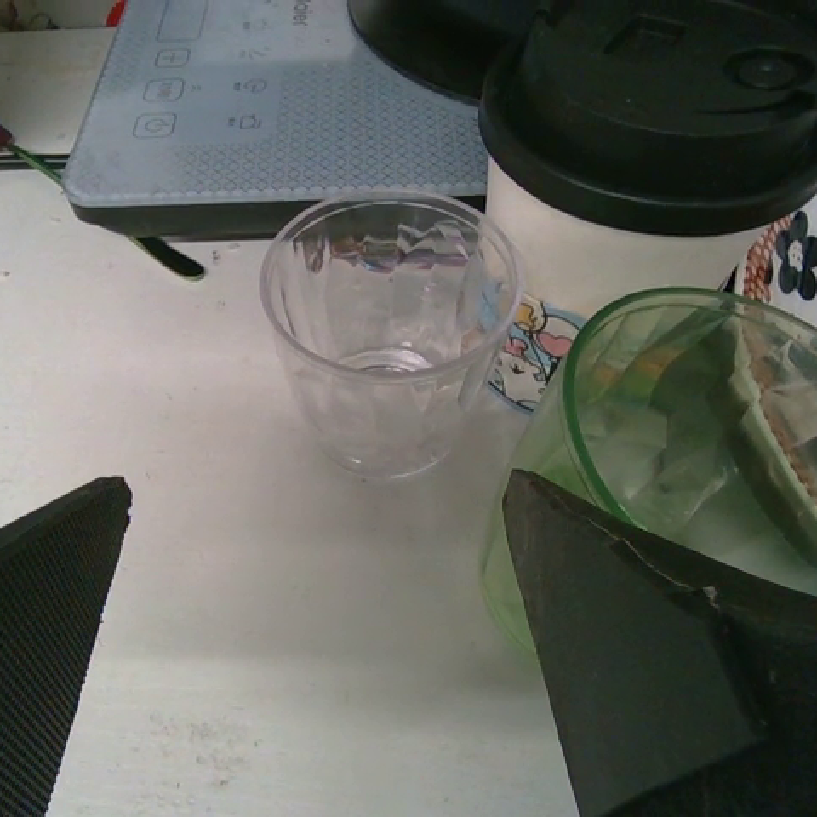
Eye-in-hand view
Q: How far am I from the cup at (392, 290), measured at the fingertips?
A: ~11.7 cm.
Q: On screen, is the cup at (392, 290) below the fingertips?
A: No.
